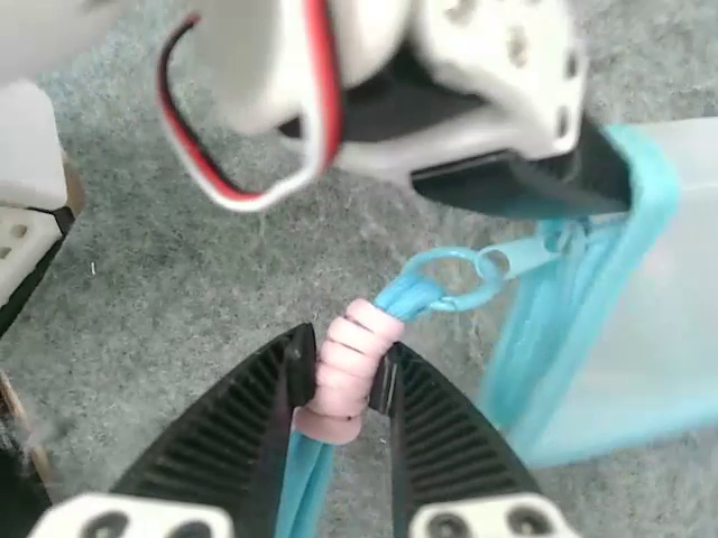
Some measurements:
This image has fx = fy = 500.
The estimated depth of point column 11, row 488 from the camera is 19.6 cm.
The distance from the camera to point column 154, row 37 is 21.0 cm.
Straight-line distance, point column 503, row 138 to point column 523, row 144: 0.4 cm.
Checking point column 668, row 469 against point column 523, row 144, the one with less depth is point column 523, row 144.
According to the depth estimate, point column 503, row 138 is 8.6 cm from the camera.
